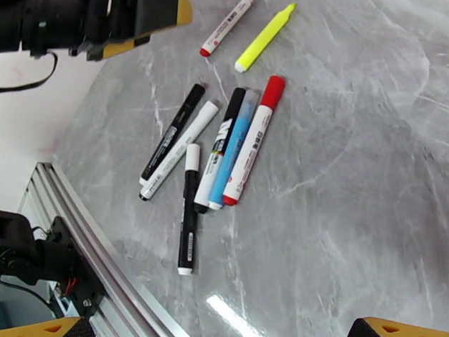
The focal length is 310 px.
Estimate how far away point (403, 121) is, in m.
0.235
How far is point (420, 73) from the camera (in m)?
0.232
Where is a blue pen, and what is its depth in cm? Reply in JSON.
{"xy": [250, 100], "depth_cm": 32.0}
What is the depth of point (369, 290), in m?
0.218
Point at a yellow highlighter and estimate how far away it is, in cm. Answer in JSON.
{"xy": [280, 19], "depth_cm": 32.8}
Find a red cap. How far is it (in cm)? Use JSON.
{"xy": [276, 85], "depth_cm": 30.4}
